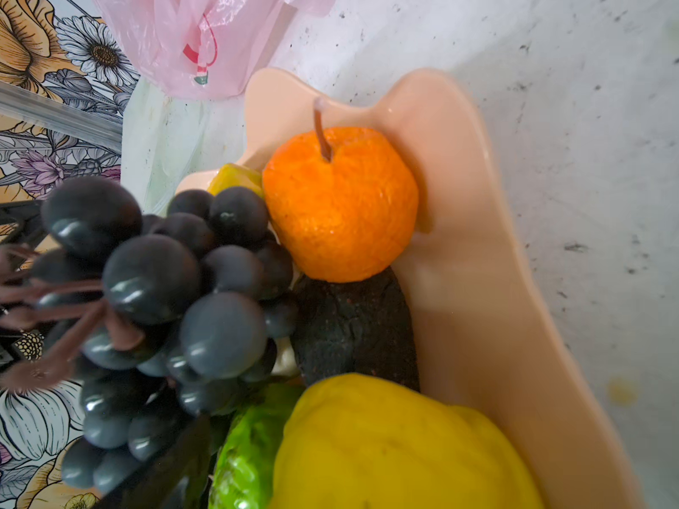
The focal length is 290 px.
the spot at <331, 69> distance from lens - 8.0 in
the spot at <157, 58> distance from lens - 10.4 in
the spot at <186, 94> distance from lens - 11.2 in
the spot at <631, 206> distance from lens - 3.7 in
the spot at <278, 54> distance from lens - 10.0 in
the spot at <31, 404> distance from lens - 20.1 in
